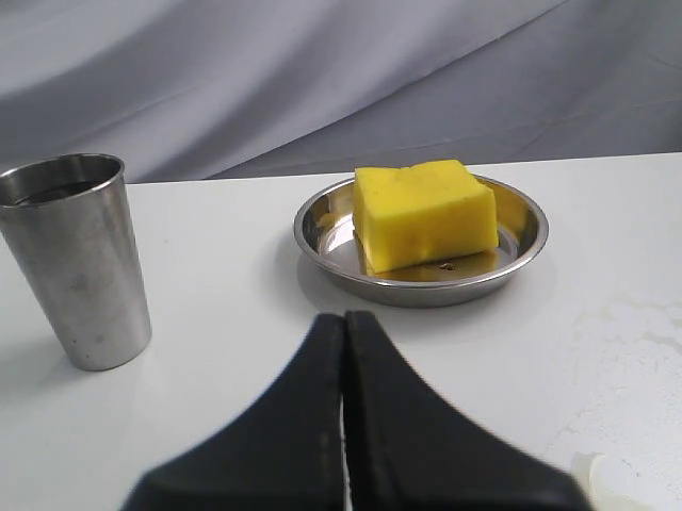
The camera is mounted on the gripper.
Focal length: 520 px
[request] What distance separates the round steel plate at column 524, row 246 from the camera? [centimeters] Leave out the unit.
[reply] 45.9
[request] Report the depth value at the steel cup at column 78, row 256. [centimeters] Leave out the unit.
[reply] 34.1
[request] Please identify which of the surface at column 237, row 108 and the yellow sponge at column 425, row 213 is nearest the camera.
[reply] yellow sponge at column 425, row 213
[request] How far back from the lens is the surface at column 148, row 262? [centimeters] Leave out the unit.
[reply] 52.5
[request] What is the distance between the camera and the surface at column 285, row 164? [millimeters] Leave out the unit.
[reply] 1125
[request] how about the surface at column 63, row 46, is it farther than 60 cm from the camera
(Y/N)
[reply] Y.
